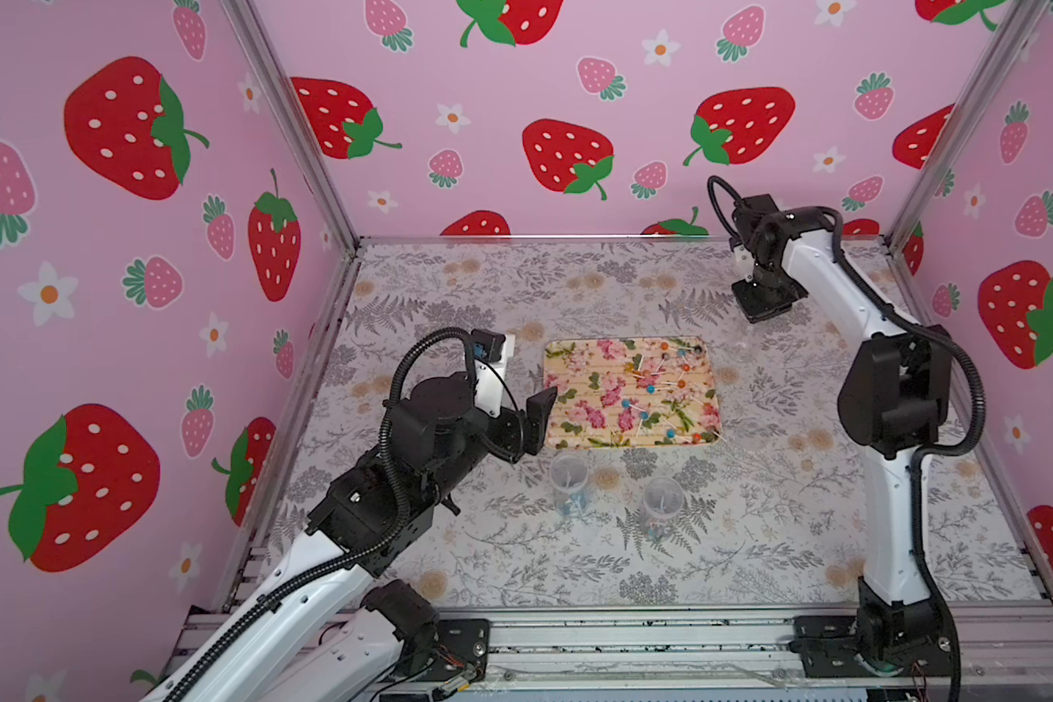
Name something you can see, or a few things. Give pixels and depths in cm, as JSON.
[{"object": "aluminium front rail", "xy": [549, 671], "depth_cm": 74.6}, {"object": "clear jar blue candies", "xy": [572, 486], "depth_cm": 79.4}]
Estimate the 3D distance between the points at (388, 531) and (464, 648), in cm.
36.9
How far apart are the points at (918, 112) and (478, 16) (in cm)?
79.9
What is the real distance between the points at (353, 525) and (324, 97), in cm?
79.9
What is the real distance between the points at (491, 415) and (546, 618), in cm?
35.5
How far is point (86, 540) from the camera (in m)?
0.625
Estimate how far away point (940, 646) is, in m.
0.754
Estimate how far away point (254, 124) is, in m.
0.961
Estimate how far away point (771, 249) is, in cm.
75.0
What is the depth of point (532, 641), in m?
0.772
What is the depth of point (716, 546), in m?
0.842
